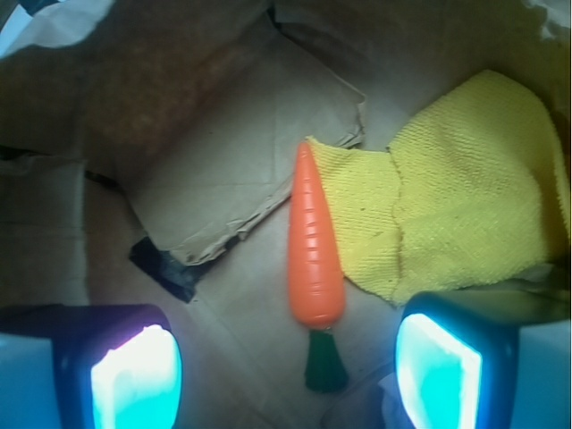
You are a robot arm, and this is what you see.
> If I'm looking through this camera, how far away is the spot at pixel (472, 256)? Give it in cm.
13.4
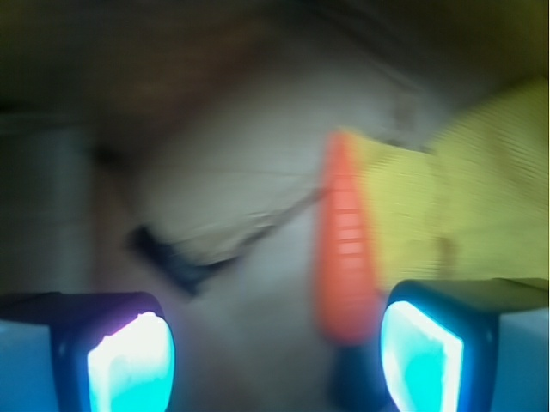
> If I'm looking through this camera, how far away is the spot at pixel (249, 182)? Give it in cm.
16.5
